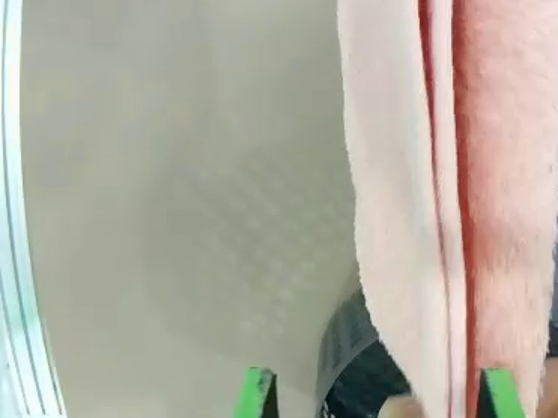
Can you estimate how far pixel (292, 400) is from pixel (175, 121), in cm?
The distance is about 33.4 centimeters.
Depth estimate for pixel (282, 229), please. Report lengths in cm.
56.8 centimeters, roughly.
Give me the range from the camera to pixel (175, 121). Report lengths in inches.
The depth is 21.8 inches.
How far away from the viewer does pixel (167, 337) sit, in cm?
Maybe 58.3 centimeters.
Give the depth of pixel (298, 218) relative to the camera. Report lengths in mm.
Roughly 567 millimeters from the viewpoint.
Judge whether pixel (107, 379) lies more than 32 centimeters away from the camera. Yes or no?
yes
